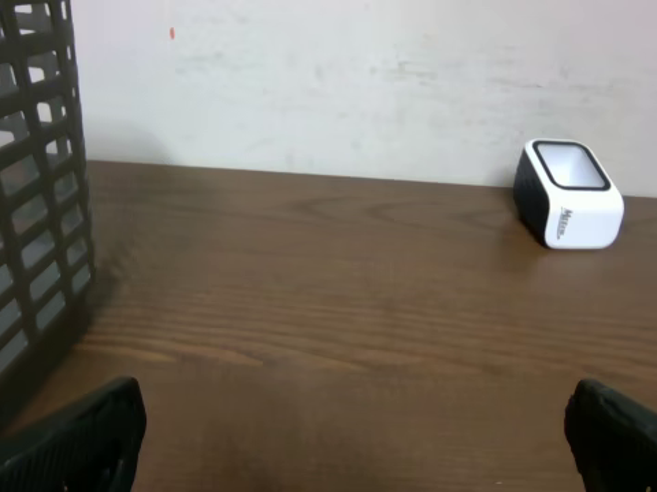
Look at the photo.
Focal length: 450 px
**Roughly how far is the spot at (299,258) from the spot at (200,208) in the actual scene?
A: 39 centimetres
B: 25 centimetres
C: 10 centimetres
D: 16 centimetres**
D: 16 centimetres

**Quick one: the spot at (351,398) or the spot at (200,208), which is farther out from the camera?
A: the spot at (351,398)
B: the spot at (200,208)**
B: the spot at (200,208)

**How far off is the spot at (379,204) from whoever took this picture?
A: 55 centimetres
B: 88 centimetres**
A: 55 centimetres

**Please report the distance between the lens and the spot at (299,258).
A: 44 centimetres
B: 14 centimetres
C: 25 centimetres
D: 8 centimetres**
A: 44 centimetres

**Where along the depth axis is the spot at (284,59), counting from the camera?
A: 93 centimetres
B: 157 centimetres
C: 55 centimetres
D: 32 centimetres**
C: 55 centimetres

